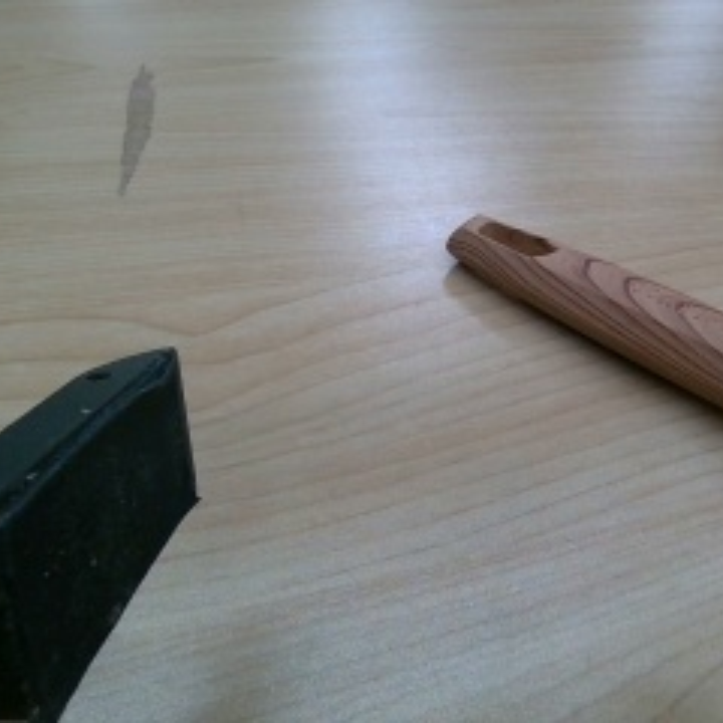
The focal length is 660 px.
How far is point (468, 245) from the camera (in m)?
0.178
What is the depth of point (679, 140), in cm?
25.0
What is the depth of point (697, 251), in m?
0.200
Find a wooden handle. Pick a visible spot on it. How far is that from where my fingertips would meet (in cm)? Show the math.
Where the fingertips would meet: pixel (504, 373), depth ≈ 11.2 cm
Wooden handle: pixel (652, 323), depth ≈ 15.3 cm
Ahead = object depth - fingertip depth = 15.3 - 11.2 = 4.1 cm
Right of the fingertips ≈ 3.8 cm
Down from the fingertips ≈ -1.1 cm
Straight-line distance = √(ahead² + right² + down²) = √(4.1² + 3.8² + (-1.1)²) = 5.7 cm
